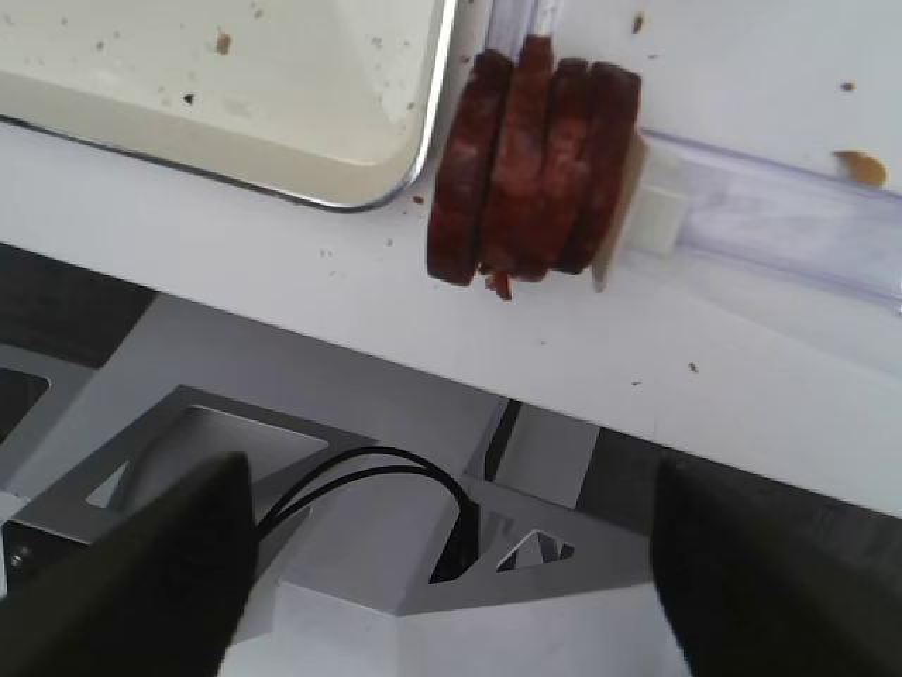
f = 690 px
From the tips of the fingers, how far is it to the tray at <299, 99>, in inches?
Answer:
6
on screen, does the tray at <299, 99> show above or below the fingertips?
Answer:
above
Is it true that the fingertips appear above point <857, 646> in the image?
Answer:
yes
